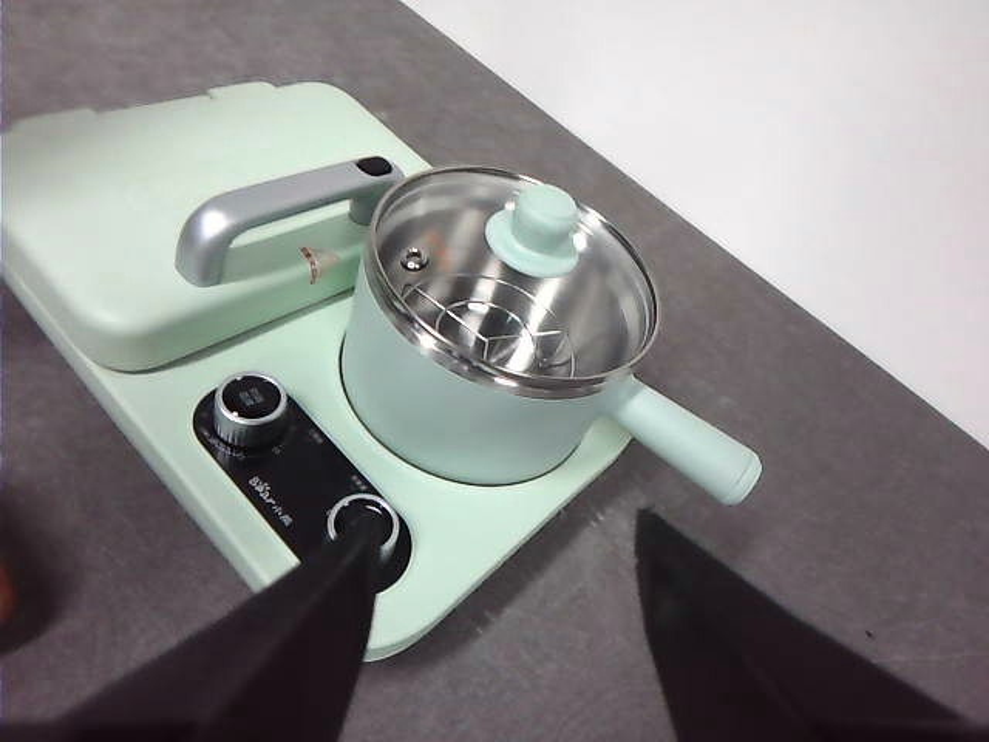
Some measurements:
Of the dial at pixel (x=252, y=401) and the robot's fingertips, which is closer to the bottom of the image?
the robot's fingertips
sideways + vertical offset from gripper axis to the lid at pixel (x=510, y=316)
right by 0.1 inches and down by 1.8 inches
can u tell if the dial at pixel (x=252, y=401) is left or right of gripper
left
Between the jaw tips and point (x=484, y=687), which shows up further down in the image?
point (x=484, y=687)
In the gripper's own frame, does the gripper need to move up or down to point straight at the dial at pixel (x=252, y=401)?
down
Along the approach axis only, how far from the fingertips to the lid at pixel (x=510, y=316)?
11.2 inches
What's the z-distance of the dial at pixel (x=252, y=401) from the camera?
13.2 inches
